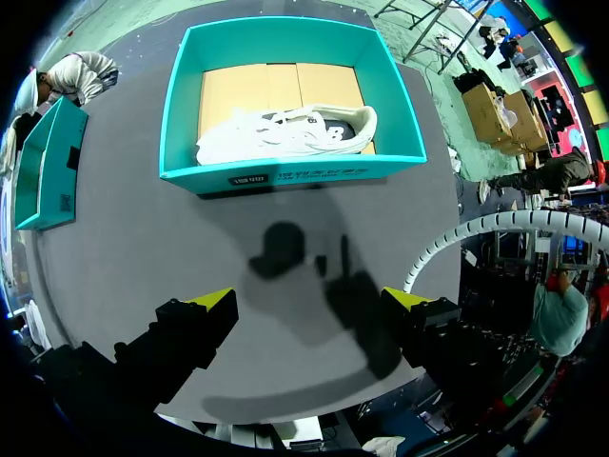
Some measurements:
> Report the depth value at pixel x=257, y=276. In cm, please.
approximately 34.3 cm
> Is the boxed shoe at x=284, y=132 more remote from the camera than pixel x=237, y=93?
no
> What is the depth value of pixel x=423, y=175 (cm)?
approximately 42.6 cm
